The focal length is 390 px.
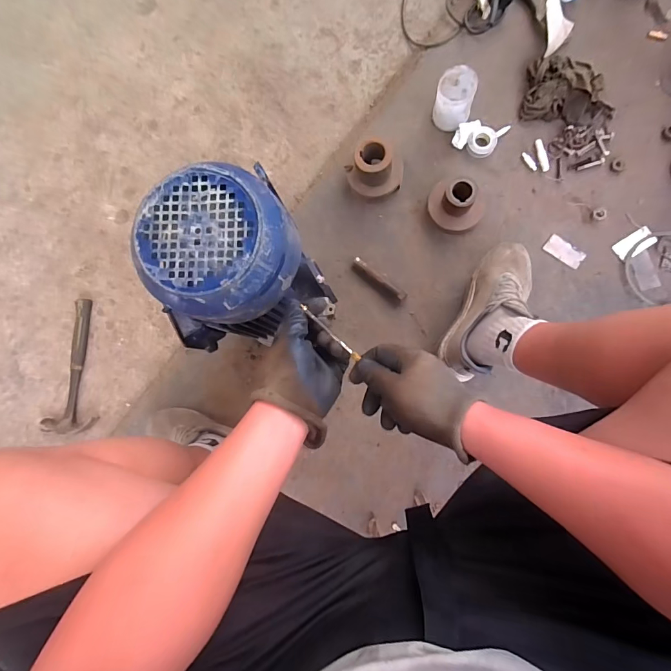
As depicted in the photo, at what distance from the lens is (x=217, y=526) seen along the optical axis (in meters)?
0.326

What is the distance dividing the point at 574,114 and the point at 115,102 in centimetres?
112.6

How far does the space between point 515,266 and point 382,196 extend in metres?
0.324

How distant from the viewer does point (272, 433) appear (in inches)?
15.11

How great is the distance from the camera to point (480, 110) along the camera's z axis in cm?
88.3

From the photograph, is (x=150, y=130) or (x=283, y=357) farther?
(x=150, y=130)

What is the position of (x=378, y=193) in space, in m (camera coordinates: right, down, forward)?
(0.094, -0.311, 0.847)

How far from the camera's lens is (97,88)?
1.031 meters

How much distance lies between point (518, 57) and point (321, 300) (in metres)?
0.837

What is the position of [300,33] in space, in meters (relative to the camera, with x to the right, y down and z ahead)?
(-0.089, -0.766, 0.979)

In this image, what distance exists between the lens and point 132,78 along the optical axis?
3.359 ft

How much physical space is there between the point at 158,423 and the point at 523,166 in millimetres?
988

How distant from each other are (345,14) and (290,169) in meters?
0.424

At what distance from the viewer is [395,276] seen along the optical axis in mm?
861

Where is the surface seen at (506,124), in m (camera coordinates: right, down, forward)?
(0.386, -0.475, 0.868)

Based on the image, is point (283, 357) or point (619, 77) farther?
point (619, 77)

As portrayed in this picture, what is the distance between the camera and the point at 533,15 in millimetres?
868

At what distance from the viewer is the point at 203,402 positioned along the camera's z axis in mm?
905

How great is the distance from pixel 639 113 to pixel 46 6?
5.142 feet

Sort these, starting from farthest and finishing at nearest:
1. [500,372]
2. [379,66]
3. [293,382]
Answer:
[379,66] > [500,372] > [293,382]

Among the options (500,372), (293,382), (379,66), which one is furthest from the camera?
(379,66)

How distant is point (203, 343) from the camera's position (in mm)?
650

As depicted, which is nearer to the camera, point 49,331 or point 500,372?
point 500,372
